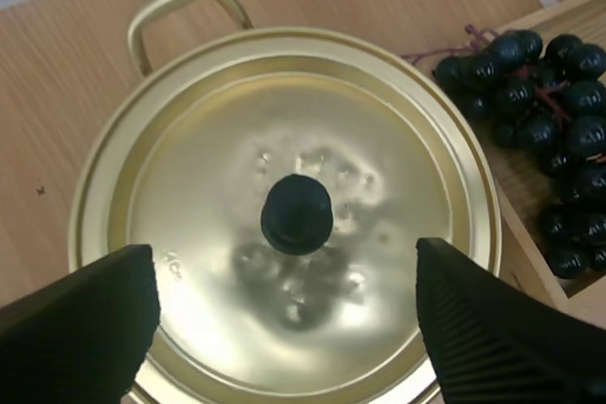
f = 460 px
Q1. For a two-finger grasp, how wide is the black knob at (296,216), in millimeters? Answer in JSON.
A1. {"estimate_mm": 25}

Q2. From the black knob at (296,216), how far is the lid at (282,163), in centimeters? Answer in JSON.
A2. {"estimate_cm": 3.9}

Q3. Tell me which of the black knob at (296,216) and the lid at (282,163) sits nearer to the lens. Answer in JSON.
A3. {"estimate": "black knob"}

